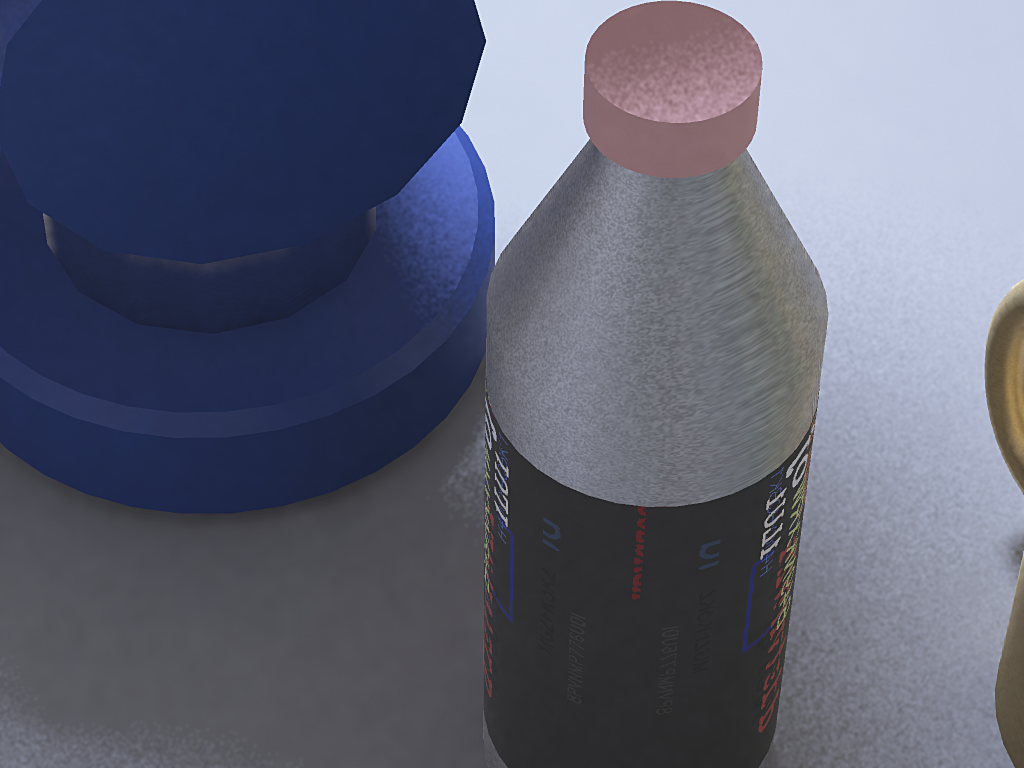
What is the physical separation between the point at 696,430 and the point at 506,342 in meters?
0.039

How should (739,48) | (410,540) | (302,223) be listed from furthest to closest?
1. (410,540)
2. (302,223)
3. (739,48)

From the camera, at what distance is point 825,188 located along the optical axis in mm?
794

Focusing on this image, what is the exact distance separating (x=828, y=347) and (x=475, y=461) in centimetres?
9.2

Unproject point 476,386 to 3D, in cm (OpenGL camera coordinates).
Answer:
(-0.8, -0.1, -75.0)

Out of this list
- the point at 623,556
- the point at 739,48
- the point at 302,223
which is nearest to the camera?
the point at 739,48

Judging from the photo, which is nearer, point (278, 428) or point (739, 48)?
point (739, 48)

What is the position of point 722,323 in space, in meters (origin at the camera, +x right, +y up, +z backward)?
(0.037, 0.011, -0.550)

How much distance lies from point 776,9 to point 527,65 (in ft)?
0.230

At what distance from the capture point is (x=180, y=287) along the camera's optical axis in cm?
70.3

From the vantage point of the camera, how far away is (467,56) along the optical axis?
648mm

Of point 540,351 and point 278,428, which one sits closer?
point 540,351

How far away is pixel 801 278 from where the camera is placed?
56.6 cm

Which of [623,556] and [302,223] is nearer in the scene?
[623,556]

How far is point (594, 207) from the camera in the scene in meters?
0.546

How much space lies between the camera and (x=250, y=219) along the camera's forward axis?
66.5cm

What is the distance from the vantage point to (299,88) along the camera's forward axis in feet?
2.103

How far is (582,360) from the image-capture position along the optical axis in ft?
1.821

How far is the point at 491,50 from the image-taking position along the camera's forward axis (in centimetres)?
82.6

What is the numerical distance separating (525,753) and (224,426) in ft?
0.349

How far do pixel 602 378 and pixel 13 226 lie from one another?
22.6cm

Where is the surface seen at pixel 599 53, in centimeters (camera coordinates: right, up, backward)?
(1.5, 5.6, -53.2)

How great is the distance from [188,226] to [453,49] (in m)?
0.068
